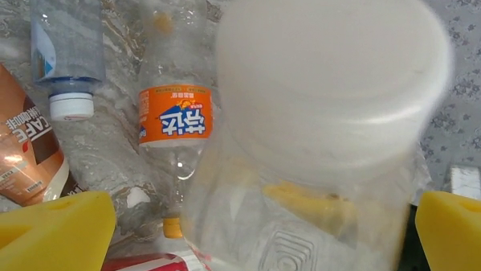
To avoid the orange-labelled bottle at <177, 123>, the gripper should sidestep right.
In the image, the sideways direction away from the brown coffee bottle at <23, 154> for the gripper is right.
